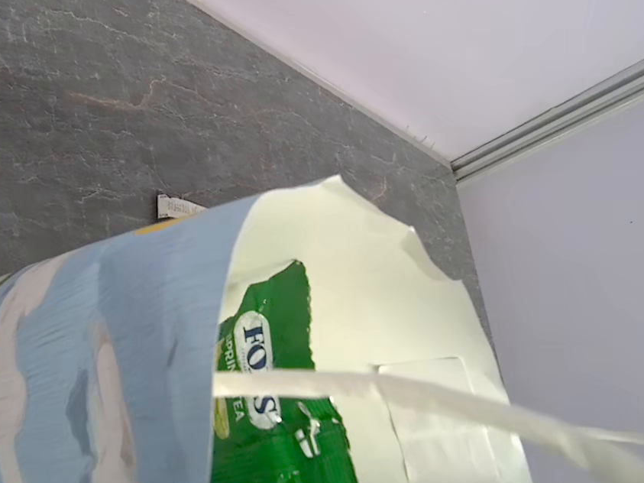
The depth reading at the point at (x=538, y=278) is 91.6 cm.
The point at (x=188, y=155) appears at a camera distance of 50.0 cm.
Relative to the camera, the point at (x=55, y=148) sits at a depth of 38.4 cm.
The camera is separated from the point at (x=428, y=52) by 78.7 cm.
